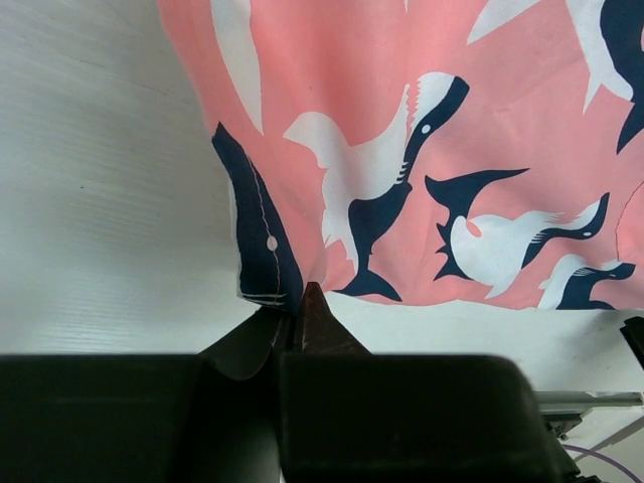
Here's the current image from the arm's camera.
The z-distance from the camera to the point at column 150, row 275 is nineteen centimetres.
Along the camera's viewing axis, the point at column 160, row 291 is twenty centimetres out.
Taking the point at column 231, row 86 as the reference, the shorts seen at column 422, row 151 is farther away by four centimetres.
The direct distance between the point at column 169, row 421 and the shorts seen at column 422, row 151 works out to seventeen centimetres.
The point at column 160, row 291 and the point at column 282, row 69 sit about twelve centimetres from each other.
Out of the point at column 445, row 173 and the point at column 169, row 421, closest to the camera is the point at column 169, row 421.
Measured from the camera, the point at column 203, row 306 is twenty-one centimetres away.
